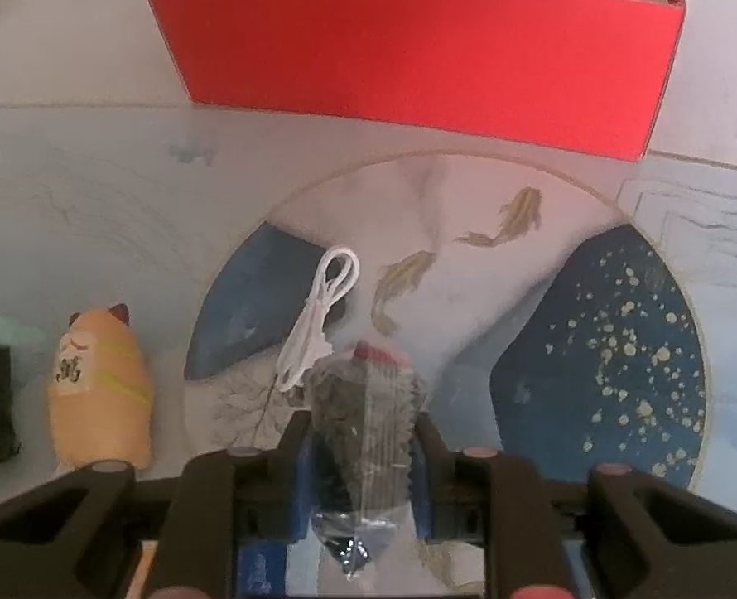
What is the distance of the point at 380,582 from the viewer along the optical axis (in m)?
0.222

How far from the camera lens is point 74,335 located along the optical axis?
237 millimetres

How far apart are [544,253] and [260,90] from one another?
18.4cm

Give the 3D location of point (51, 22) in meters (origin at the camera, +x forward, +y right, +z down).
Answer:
(0.443, -0.278, -0.239)

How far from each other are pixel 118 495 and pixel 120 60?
0.406 m

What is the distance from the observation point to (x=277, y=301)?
287 millimetres

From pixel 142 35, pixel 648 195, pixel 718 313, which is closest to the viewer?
pixel 718 313

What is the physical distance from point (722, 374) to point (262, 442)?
20.8cm

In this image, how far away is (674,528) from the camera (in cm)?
7.1

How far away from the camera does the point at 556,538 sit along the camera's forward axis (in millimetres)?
69

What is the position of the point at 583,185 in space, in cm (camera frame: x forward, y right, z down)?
(30.1, 11.2, -5.9)

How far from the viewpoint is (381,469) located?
113 mm

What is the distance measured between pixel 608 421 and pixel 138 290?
0.233 meters

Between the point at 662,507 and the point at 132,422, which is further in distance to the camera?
the point at 132,422

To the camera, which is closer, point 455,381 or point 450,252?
point 455,381

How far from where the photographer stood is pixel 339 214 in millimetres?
308

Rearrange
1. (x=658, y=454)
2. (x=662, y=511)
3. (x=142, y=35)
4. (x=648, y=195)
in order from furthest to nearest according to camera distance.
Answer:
1. (x=142, y=35)
2. (x=648, y=195)
3. (x=658, y=454)
4. (x=662, y=511)

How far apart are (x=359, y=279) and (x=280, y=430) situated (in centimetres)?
8.0

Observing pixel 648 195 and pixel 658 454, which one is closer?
pixel 658 454

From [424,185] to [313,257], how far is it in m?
0.069

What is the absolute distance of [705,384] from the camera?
24.3 cm

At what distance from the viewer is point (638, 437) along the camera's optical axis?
23.7 centimetres

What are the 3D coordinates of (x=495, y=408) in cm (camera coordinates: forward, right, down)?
(25.1, 5.3, 4.6)
